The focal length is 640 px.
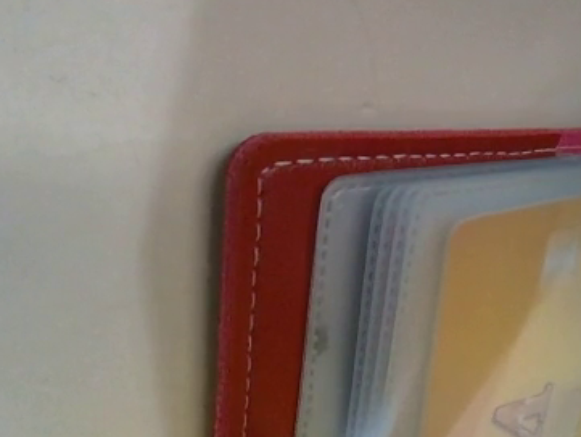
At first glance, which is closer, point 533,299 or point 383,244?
point 383,244

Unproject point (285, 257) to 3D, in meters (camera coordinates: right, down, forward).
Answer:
(-0.001, 0.005, 0.077)

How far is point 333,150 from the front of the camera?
0.08m

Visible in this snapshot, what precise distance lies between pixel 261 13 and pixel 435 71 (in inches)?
1.10

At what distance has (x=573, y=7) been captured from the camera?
99mm

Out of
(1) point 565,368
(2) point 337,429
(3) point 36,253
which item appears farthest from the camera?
(1) point 565,368

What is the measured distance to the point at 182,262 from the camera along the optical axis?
0.248 ft

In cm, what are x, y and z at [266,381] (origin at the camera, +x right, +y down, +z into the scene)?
(-0.3, 2.1, 8.1)

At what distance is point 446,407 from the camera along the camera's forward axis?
9.7 centimetres

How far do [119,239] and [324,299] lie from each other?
0.03m

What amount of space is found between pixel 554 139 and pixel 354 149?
1.65 inches

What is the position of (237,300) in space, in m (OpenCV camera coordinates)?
(-0.006, 0.010, 0.076)

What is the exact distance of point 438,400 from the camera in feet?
0.31

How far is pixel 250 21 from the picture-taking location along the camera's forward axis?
7.1 cm

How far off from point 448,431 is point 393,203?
4.4 cm

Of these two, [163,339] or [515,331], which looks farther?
[515,331]

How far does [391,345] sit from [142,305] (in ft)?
0.11

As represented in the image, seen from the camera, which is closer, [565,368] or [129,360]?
[129,360]

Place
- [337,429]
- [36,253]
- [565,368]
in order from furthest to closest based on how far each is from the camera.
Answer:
[565,368]
[337,429]
[36,253]

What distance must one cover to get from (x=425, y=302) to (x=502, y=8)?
1.70 inches

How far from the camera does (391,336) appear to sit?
0.280 feet

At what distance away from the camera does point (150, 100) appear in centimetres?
6.8

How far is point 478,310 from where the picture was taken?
0.309 feet
